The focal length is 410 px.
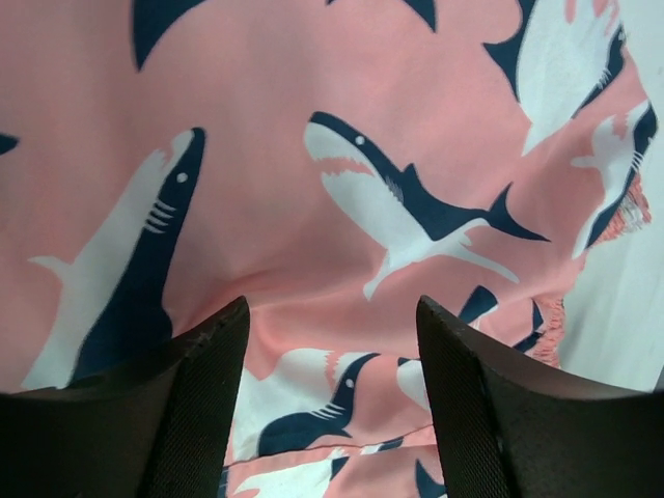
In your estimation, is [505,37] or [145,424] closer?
[145,424]

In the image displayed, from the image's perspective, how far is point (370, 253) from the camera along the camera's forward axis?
6.23 inches

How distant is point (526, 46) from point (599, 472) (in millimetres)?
171

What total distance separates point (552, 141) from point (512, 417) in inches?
6.59

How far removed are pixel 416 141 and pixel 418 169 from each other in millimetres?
11

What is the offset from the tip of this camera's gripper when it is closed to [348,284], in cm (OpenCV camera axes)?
(0.6, -0.3, 0.9)

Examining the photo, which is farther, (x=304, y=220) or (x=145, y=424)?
(x=304, y=220)

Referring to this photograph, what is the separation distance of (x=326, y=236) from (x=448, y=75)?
3.05 inches

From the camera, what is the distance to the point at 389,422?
7.71 inches

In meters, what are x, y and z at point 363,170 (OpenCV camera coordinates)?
(0.010, -0.028, 0.148)

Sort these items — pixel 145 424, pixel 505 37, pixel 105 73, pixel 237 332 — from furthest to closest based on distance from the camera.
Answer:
pixel 505 37 → pixel 237 332 → pixel 105 73 → pixel 145 424

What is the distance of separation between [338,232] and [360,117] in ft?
0.136

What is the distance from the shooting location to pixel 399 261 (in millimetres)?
169

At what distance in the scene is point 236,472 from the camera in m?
0.166

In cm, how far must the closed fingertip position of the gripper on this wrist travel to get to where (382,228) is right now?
3.4

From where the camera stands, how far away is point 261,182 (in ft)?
0.425

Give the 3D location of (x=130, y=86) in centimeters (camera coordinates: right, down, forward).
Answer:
(-5.5, -4.2, 10.6)

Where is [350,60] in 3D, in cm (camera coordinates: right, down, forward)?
(0.5, -6.2, 13.3)

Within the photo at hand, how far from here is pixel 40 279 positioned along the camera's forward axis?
0.363 feet

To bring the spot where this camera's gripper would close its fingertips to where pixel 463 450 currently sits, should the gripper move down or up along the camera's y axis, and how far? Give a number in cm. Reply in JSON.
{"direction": "down", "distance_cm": 3.0}

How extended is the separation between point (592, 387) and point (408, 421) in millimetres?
151

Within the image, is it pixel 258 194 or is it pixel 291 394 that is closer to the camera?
pixel 258 194

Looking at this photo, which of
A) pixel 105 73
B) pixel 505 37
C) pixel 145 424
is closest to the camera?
pixel 145 424

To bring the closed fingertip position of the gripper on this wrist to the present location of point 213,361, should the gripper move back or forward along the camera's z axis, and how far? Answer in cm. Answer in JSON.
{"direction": "back", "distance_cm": 4.6}

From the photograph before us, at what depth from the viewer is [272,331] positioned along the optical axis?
0.152m

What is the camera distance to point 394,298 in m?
0.171

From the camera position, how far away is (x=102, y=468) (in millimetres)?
59
